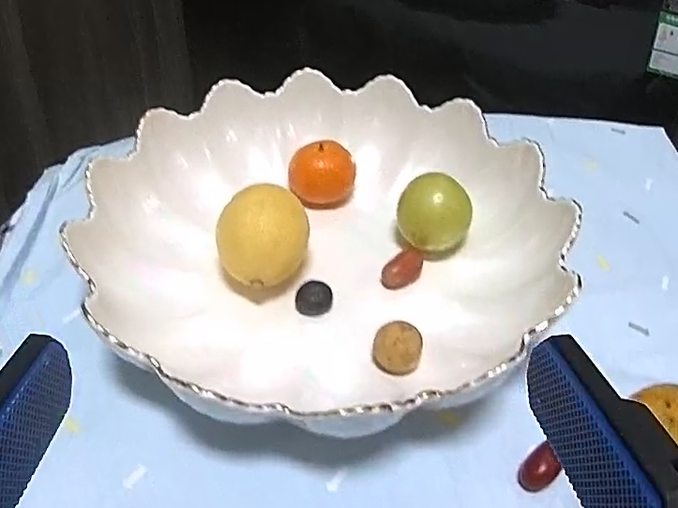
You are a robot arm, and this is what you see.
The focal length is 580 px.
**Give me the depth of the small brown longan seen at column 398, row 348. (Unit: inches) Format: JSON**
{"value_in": 10.8}

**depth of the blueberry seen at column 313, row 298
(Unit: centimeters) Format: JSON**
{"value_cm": 31.6}

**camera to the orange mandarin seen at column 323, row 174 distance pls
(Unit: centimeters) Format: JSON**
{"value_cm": 38.1}

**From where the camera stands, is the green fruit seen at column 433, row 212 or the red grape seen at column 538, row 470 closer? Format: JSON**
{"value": "red grape"}

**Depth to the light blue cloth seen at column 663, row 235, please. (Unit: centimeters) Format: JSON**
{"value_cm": 36.5}

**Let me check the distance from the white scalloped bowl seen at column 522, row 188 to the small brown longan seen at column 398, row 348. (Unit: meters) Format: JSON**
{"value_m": 0.136}

